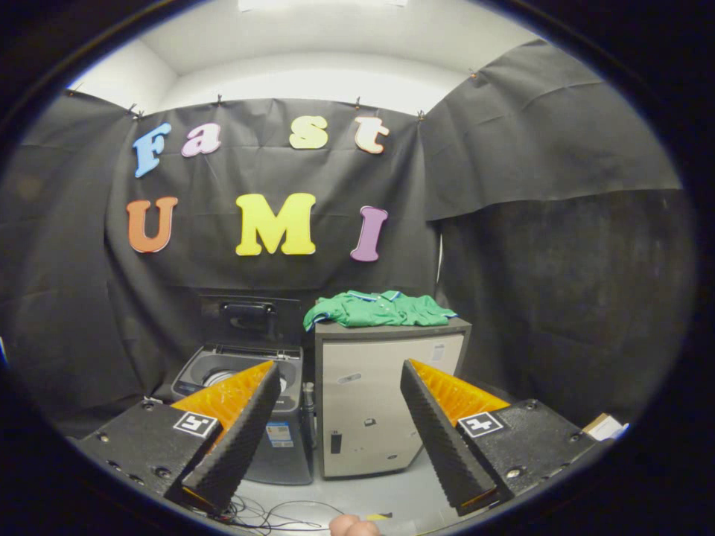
Give me the depth of the green garment seen at (x=378, y=308). Report lengths in mm. Just the number.

621

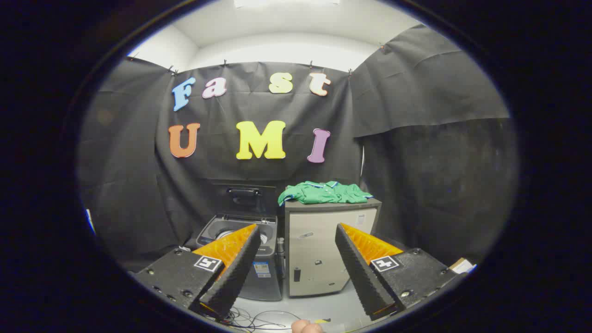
Give me the depth of the label-stickered cabinet seen at (x=319, y=249). Report lengths in mm. Just the number.

520

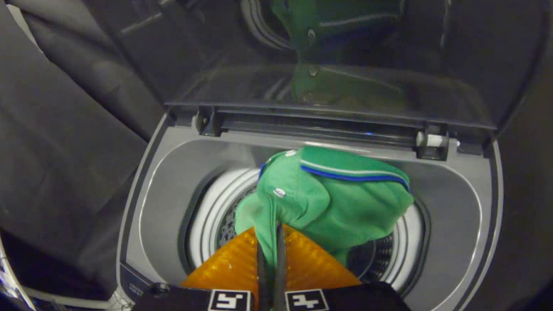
Give me the depth of pixel (x=101, y=213). Report lengths in mm. Just the number.

874

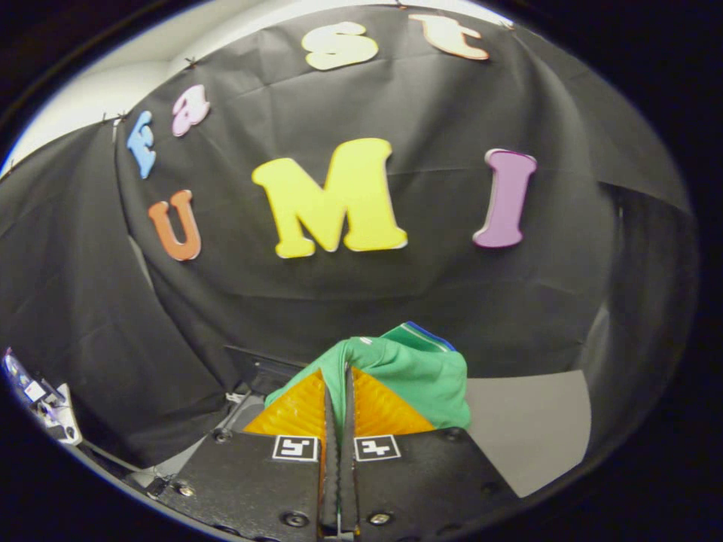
Give me the depth of pixel (x=280, y=427). Report lengths in mm. Just the number.

72

